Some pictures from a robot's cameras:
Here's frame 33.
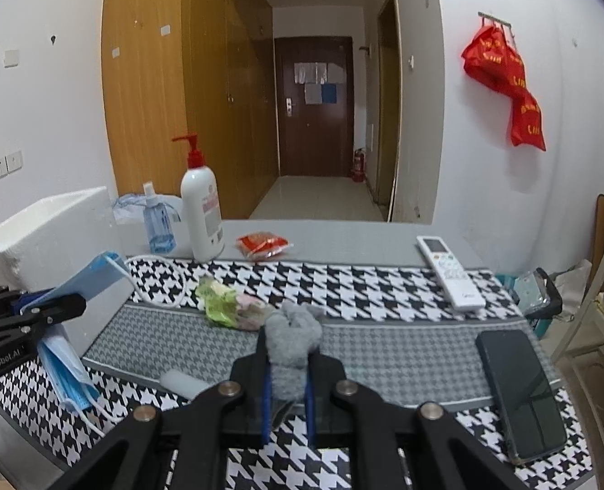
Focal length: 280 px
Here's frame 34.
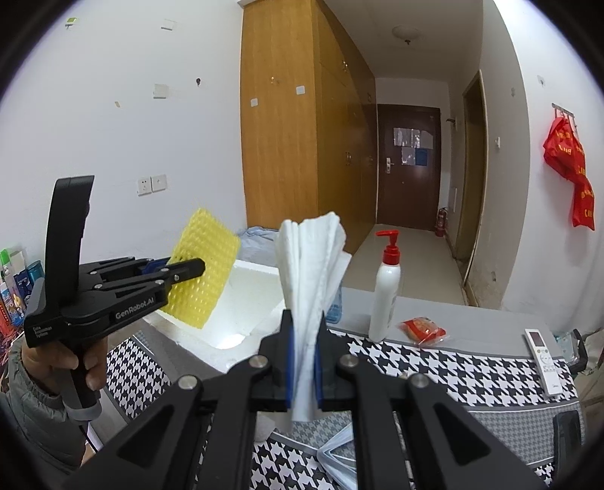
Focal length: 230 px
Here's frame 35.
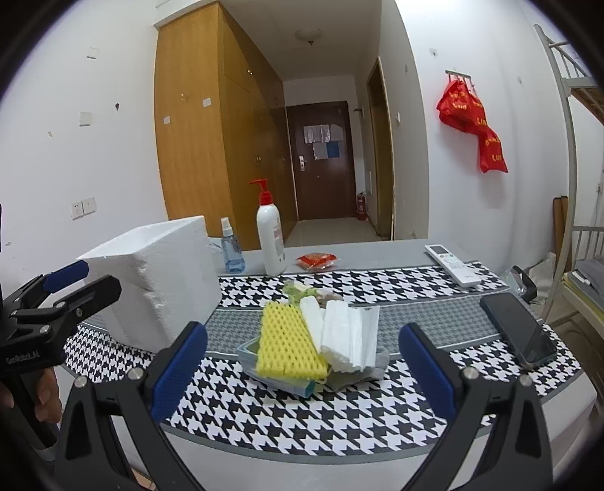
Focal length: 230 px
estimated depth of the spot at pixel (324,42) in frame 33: 117in
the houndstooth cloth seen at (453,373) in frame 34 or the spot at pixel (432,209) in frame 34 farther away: The spot at pixel (432,209) in frame 34
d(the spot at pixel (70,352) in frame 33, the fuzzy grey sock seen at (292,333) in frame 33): 6in
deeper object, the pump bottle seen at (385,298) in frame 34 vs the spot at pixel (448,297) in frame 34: The spot at pixel (448,297) in frame 34
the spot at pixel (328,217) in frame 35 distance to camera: 157in
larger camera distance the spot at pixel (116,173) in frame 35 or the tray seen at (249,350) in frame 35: The spot at pixel (116,173) in frame 35
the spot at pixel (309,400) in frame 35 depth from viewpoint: 8in
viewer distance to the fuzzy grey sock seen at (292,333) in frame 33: 4in
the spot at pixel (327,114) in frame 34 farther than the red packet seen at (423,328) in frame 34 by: 39in
